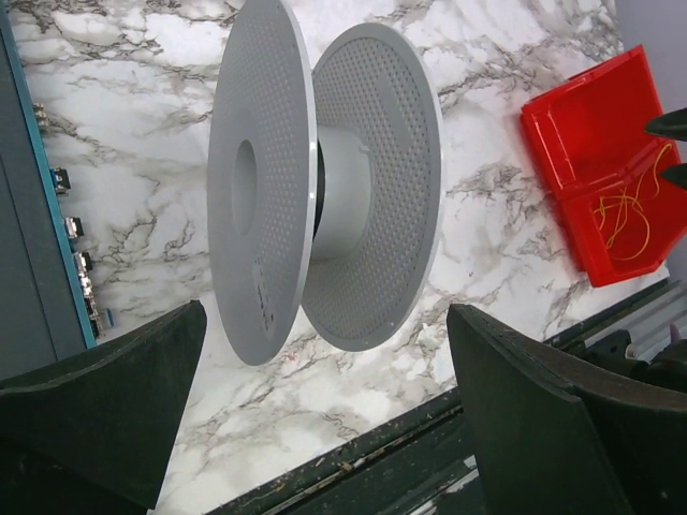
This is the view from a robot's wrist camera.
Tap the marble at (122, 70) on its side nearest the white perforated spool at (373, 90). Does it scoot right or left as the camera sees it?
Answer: left
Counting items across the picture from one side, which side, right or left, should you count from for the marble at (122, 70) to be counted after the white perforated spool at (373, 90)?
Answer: right
